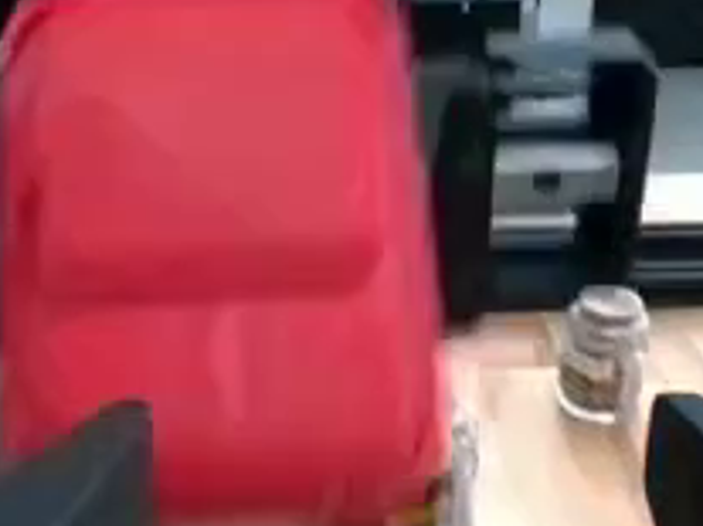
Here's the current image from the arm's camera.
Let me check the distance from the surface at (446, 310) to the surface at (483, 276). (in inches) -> roughly 0.4in
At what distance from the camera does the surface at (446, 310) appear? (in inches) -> roughly 8.9in
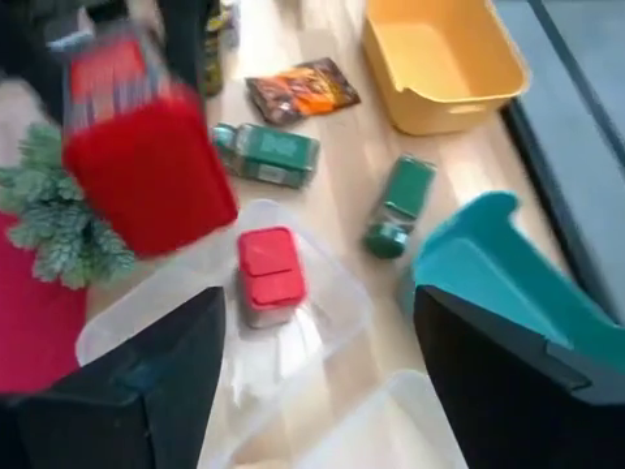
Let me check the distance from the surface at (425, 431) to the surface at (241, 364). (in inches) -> roughly 7.1in
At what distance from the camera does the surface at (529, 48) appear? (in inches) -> roughly 77.0in
